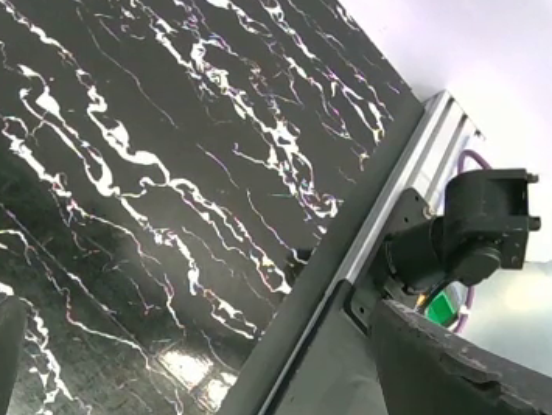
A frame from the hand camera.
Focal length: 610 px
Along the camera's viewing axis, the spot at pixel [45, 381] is 15 in out.
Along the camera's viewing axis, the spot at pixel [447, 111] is 33 in out.
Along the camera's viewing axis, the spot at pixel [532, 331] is 30 in out.
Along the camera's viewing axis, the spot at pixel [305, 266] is 22 in out.
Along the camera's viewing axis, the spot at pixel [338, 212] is 25 in out.
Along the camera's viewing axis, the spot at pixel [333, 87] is 27 in out.
